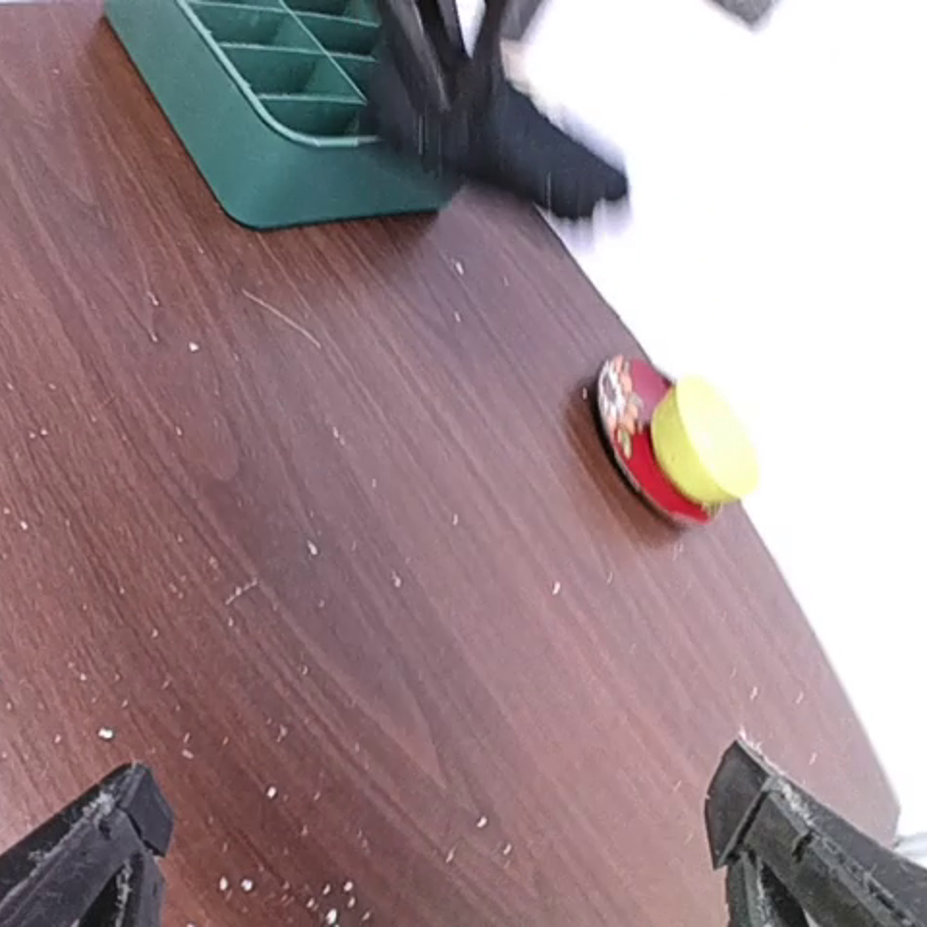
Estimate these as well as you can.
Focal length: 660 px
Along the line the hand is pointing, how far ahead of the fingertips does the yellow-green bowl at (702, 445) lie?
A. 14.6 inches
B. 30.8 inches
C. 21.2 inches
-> A.
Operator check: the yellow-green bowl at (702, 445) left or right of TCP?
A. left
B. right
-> B.
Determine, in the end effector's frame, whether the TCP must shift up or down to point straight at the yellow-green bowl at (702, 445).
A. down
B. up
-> A.
